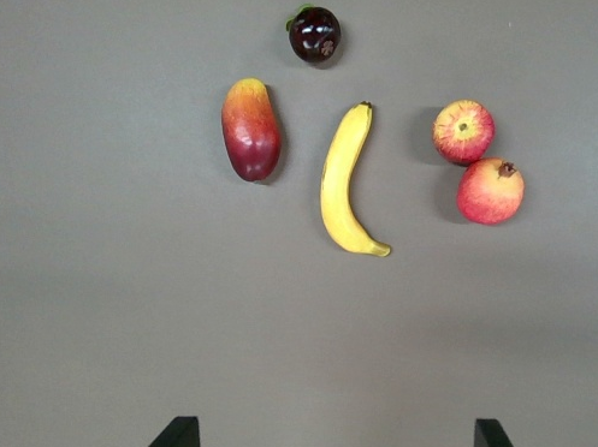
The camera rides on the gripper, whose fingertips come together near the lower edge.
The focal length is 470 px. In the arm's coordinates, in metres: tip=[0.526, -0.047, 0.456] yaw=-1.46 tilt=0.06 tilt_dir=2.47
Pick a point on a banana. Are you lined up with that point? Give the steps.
Banana: pixel (342, 225)
Where the gripper would land: (373, 267)
Offset right in the picture ≈ -0.037 m
Offset up in the picture ≈ 0.058 m
Picture right, in the arm's axes = (cos(yaw), sin(yaw)) = (cos(-1.46), sin(-1.46)) = (0.111, -0.994)
Picture up, in the arm's axes = (-sin(yaw), cos(yaw)) = (0.994, 0.111)
Move = offset right * picture right + offset up * picture up = -0.037 * (0.111, -0.994) + 0.058 * (0.994, 0.111) = (0.054, 0.043) m
New position = tip + move = (0.526, -0.047) + (0.054, 0.043) = (0.580, -0.004) m
Distance to move = sqrt(0.054^2 + 0.043^2) = 0.069 m
Lined up (within 0.02 m)? 0.069 >= 0.02, so no
